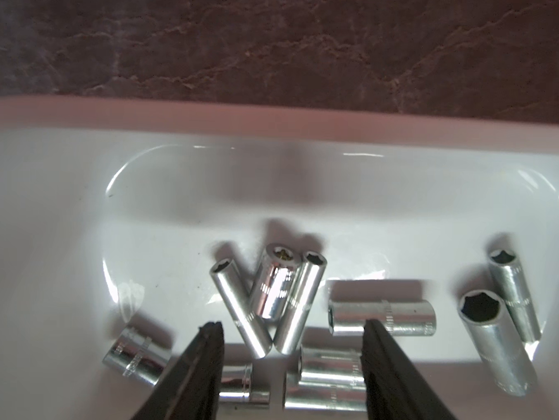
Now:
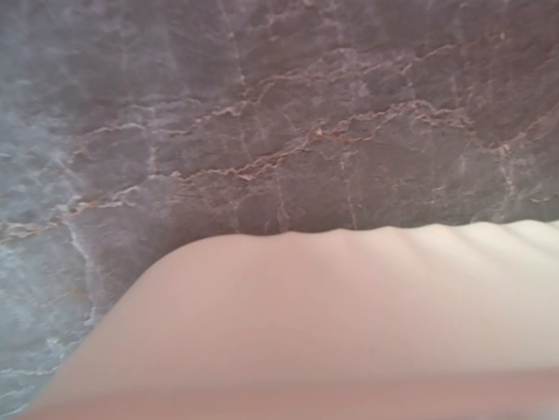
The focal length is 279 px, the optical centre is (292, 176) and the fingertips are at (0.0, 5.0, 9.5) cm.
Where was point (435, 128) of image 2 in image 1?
[339, 59]
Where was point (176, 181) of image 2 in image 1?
[134, 83]
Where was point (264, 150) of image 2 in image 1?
[204, 64]
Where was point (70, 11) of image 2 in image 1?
out of view
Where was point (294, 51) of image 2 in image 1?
out of view
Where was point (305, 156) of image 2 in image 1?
[236, 73]
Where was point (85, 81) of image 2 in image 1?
out of view
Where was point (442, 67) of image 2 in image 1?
[342, 10]
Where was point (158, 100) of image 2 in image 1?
[124, 15]
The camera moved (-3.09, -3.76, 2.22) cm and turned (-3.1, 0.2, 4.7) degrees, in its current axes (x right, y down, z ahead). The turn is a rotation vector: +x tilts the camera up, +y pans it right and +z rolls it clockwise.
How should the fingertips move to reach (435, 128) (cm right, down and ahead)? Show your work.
In image 1: (339, 59)
Lens distortion: small
Corrected for the turn = (339, 59) rotated by (3.1, -0.2, -4.7) degrees = (329, 37)
Parallax in x = 329 - 435 = -106 px
Pixels from centre = 329 - 292 = 37 px
Depth = (focal length * move right - pixels from centre * move ahead) / parallax = (279 * (-3.09) - 37 * 2.22) / (-106) = (-862.11 - 82.14) / (-106) = -944.25 / (-106) = 8.9 cm
Right of the camera = (x - centre x) * depth / focal length = (435 - 292) * 8.9 / 279 = 4.6 cm
Down from the camera = (y - centre y) * depth / focal length = (128 - 176) * 8.9 / 279 = -1.5 cm
Offset = (right, down, depth) - fingertips = (4.6, -1.5, 8.9) - (0.0, 5.0, 9.5) = (4.6, -6.5, -0.6) cm
Would the fingertips close on that exact spot? no
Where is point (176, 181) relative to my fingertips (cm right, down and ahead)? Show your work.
In image 1: (134, 83)
Lens distortion: small
Corrected for the turn = (134, 83) rotated by (3.1, -0.2, -4.7) degrees = (122, 79)
Parallax in y = 79 - 181 = -102 px
Pixels from centre = 79 - 176 = -97 px
Depth = (focal length * move down - pixels from centre * move ahead) / parallax = (279 * (-3.76) - (-97) * 2.22) / (-102) = (-1049.04 - (-215.34)) / (-102) = -833.7 / (-102) = 8.2 cm
Right of the camera = (x - centre x) * depth / focal length = (176 - 292) * 8.2 / 279 = -3.4 cm
Down from the camera = (y - centre y) * depth / focal length = (181 - 176) * 8.2 / 279 = 0.1 cm
Offset = (right, down, depth) - fingertips = (-3.4, 0.1, 8.2) - (0.0, 5.0, 9.5) = (-3.4, -4.9, -1.3) cm
Would the fingertips close on that exact spot? no
